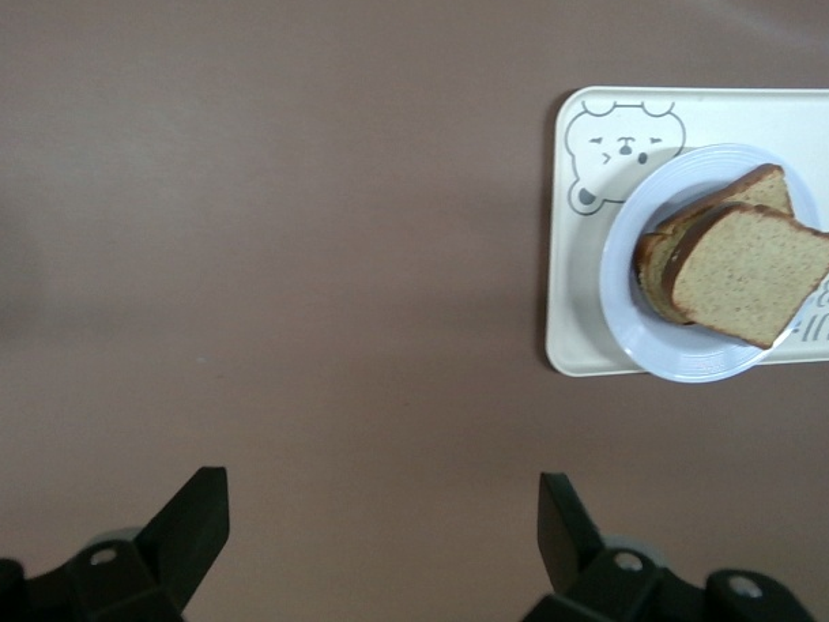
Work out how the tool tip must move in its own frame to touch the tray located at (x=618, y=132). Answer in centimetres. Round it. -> The gripper should go 19 centimetres to the right, 19 centimetres up and 33 centimetres forward.
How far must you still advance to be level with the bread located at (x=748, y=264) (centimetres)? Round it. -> 28 centimetres along the approach axis.
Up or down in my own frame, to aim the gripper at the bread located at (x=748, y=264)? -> It's up.
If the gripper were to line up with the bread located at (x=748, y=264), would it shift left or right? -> The bread located at (x=748, y=264)? right.
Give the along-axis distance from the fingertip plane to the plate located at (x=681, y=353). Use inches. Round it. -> 13 inches ahead.
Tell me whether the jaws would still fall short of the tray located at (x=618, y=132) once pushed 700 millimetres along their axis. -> No.
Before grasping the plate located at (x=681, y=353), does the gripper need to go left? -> No.
